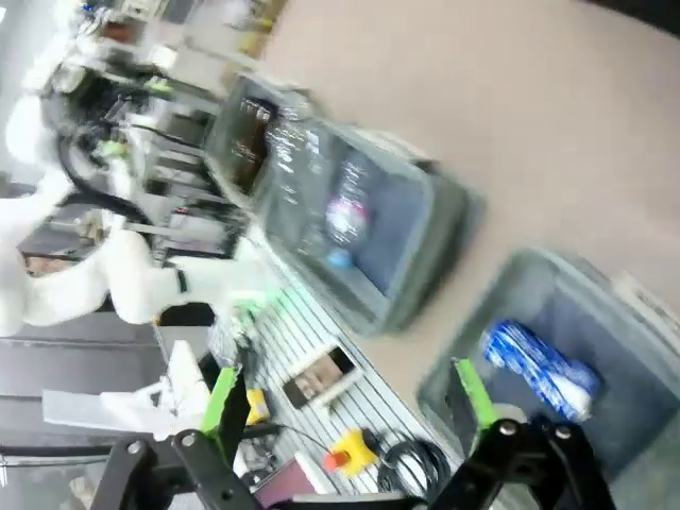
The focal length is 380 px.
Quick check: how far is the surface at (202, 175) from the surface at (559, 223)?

About 244.8 cm

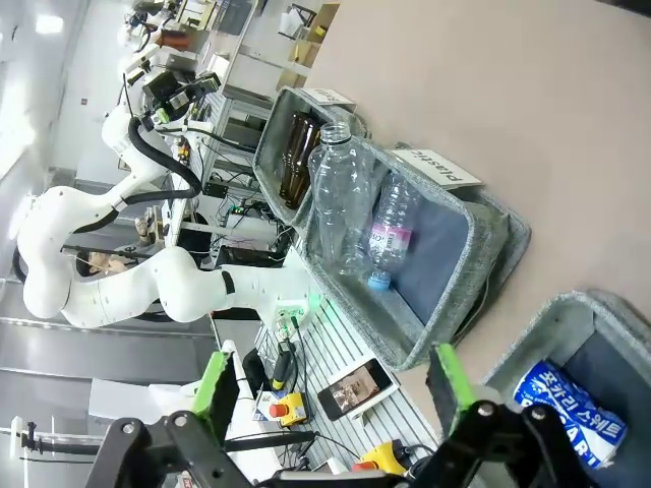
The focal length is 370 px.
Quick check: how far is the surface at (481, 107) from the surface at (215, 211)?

About 228.4 cm

